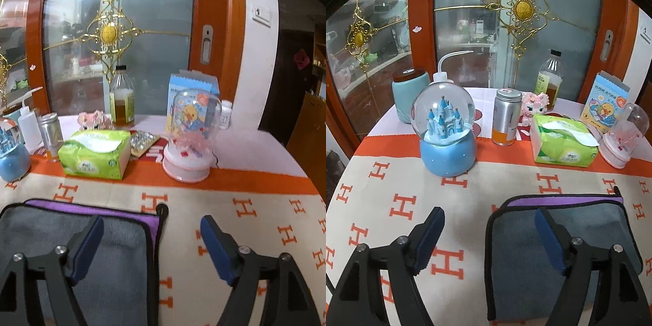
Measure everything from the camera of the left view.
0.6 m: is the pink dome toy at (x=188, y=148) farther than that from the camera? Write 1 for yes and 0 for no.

0

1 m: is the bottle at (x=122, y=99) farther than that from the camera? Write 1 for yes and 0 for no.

0

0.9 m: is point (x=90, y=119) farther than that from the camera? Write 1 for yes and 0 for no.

0

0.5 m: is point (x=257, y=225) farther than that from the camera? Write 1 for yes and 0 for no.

0

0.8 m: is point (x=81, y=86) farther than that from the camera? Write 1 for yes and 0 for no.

0

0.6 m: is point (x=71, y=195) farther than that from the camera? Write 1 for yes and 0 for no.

0

